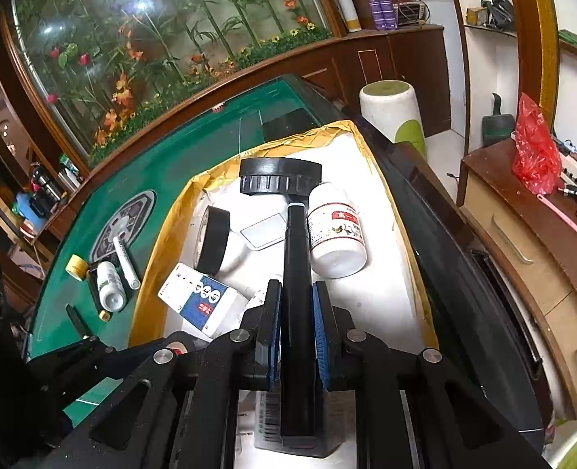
Prompt: Tell me how far into the scene the point at (367, 367) sits, measured from the camera.
Response: 6.5 centimeters

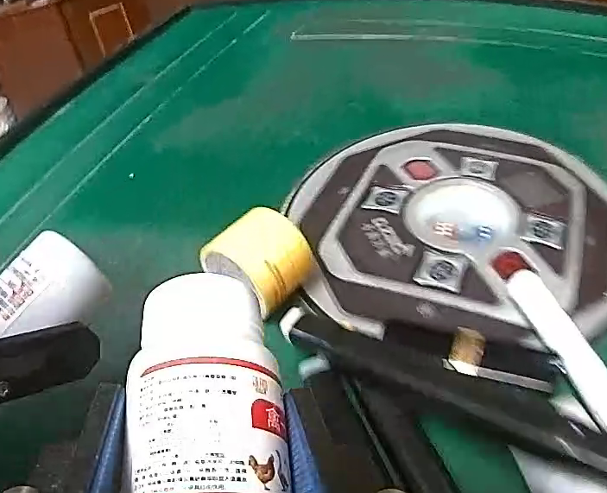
Prompt: Tell me how far into the scene the point at (211, 477) sits, measured from the camera.
Response: 8.8 centimeters

